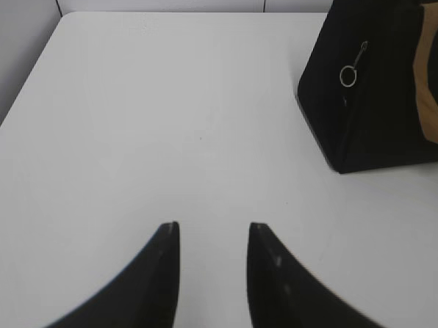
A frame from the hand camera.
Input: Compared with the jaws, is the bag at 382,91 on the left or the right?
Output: Right.
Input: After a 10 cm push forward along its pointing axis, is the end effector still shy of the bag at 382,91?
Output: Yes.
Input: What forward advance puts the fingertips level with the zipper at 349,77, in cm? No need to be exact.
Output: About 24 cm.
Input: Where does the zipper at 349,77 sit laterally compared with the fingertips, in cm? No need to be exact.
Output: Right: 13 cm.
